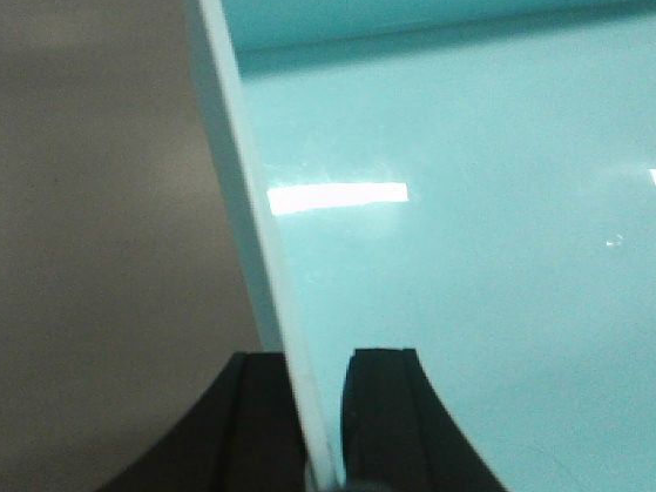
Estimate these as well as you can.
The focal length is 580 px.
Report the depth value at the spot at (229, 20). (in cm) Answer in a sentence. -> The camera is 18.3 centimeters from the spot at (229, 20).
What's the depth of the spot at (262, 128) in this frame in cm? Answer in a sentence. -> It's about 19.2 centimeters away.
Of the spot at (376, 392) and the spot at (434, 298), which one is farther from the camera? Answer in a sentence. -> The spot at (434, 298) is farther.
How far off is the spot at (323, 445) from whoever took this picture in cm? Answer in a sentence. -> It's roughly 8.8 centimeters from the lens.
